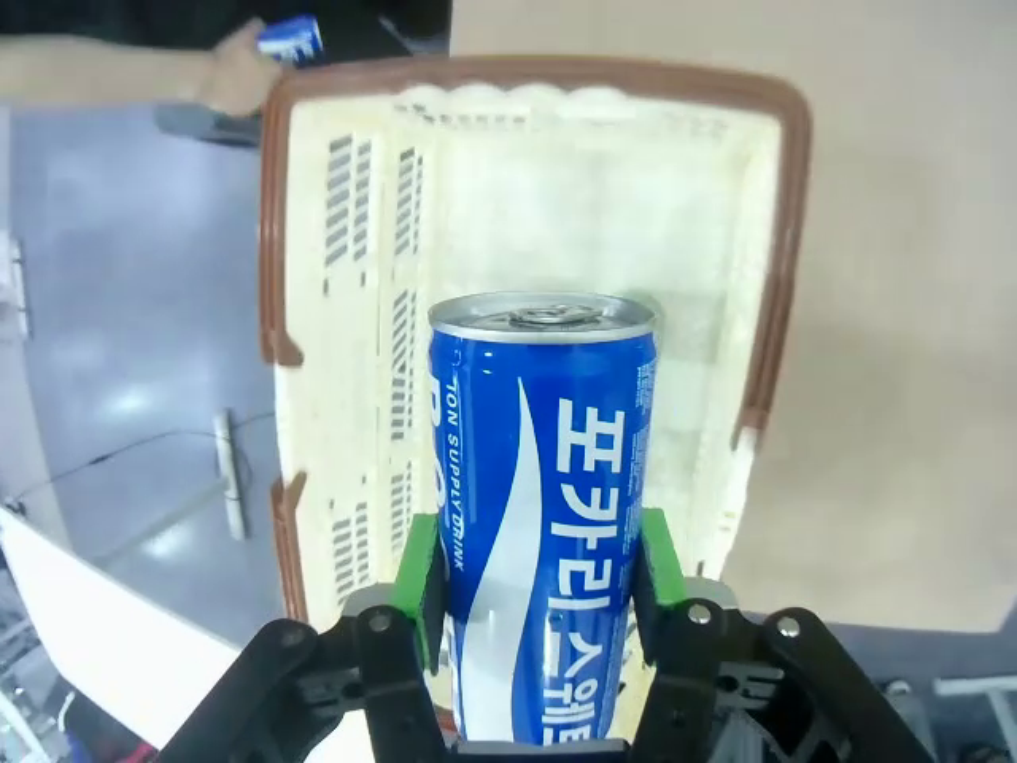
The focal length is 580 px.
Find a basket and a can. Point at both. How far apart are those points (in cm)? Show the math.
Basket: at (425, 182), depth ≈ 42.1 cm
Can: at (542, 377), depth ≈ 10.4 cm
Difference across the image ≈ 17.3 cm
Depth difference = 42.1 − 10.4 = 31.7 cm
Total distance = √(difference across the image² + depth difference²) = √(17.3² + 31.7²) = 36.1 cm
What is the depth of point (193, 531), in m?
1.995
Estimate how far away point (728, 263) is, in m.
0.389
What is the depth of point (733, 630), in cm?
9.9
